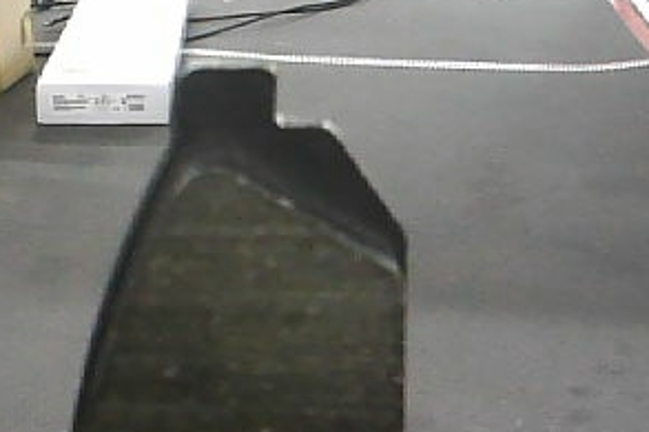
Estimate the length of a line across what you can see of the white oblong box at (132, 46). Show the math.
Actual span ~ 14.0 cm
Edge pixels: (56, 46), (182, 46)
Span in the image = 182 - 56 = 126 px
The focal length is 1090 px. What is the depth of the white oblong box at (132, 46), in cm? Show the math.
Distance from the camera = focal length * actual span / span in the image = 1090 * 14.0 / 126 = 121.1 cm
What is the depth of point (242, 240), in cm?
11.4
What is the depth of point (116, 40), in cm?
123.4
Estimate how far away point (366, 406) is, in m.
0.115
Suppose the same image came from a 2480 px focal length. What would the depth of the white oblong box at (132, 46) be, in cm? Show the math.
Distance from the camera = focal length * actual span / span in the image = 2480 * 14.0 / 126 = 275.6 cm
